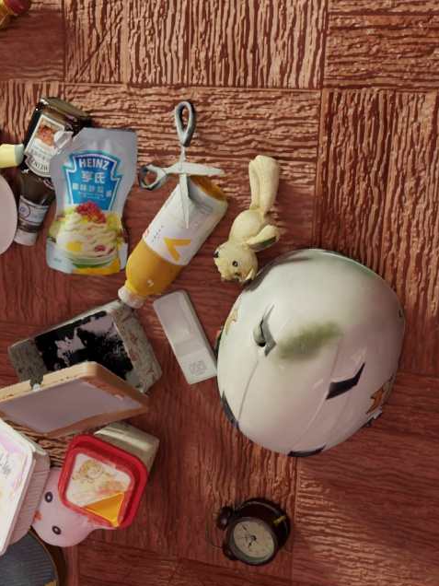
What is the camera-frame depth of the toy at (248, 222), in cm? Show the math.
Edge pixels: (273, 157), (225, 281)
Actual span across the line of sight ≈ 15.9 cm
Apparent span = √((273 − 225)² + (281 − 157)²) = 133 px
Focal length ≈ 840 px
Depth = focal length × actual span ÷ apparent span = 840 × 15.9 ÷ 133 = 100.4 cm
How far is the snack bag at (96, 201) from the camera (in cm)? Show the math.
Edge pixels: (95, 127), (87, 275)
Actual span across the line of sight ≈ 19.0 cm
Apparent span = √((95 − 87)² + (275 − 127)²) = 148 px
Depth = focal length × actual span ÷ apparent span = 840 × 19.0 ÷ 148 = 107.8 cm
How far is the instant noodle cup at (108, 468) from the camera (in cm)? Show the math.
Edge pixels: (123, 422), (90, 521)
Actual span across the line of sight ≈ 14.3 cm
Apparent span = √((123 − 90)² + (521 − 422)²) = 104 px
Depth = focal length × actual span ÷ apparent span = 840 × 14.3 ÷ 104 = 115.5 cm
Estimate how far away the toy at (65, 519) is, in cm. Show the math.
Edge pixels: (54, 466), (107, 528)
Actual span across the line of sight ≈ 12.0 cm
Apparent span = √((107 − 54)² + (528 − 466)²) = 82 px
Depth = focal length × actual span ÷ apparent span = 840 × 12.0 ÷ 82 = 122.9 cm
